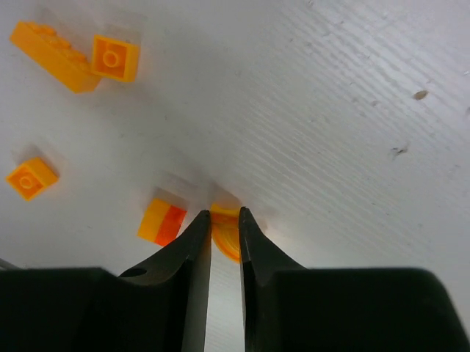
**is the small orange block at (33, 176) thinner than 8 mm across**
Nope.

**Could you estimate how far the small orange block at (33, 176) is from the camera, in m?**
It's roughly 0.145 m from the lens.

